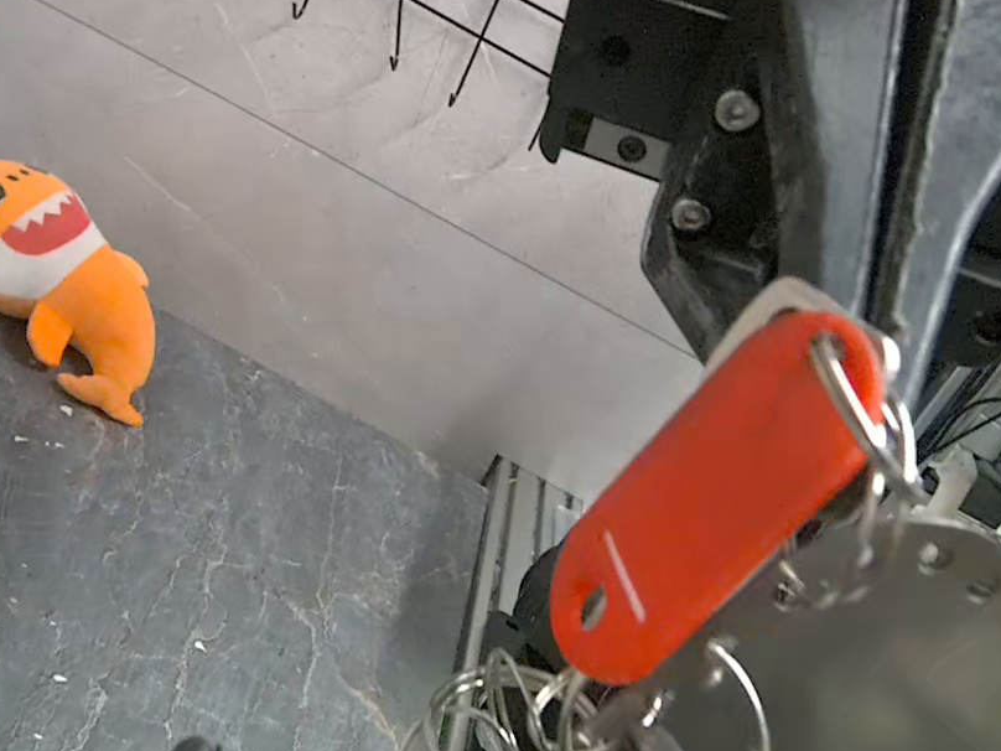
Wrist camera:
physical length of the red tag (centimeters) = 5
the red tag width (centimeters) = 2
